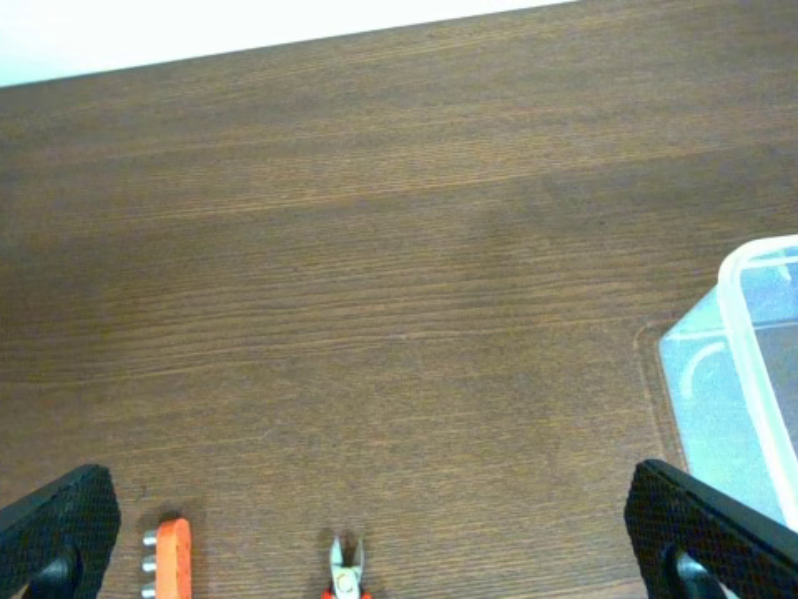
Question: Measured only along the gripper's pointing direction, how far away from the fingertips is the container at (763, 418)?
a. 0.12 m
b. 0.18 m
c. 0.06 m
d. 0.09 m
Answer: d.

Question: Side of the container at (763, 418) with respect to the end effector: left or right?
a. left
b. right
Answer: b.

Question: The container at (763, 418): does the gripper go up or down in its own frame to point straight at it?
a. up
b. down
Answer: b.

